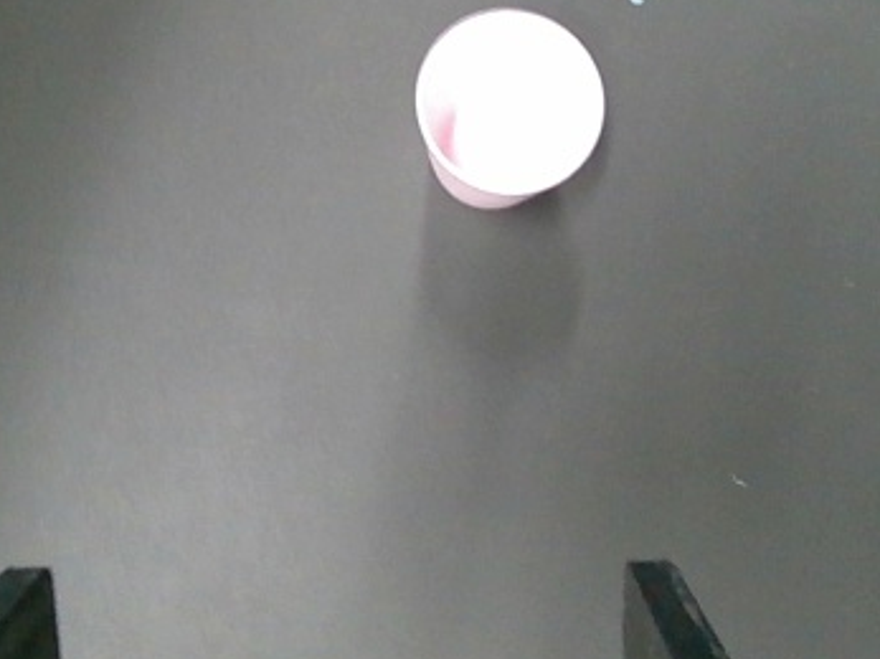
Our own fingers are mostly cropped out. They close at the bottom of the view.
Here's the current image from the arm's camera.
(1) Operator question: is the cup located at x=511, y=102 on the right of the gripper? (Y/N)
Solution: Y.
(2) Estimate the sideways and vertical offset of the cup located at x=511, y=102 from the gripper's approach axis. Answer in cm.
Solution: Right by 5.6 centimeters, up by 10.7 centimeters.
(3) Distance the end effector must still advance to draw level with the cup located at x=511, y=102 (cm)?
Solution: About 27.8 centimeters.
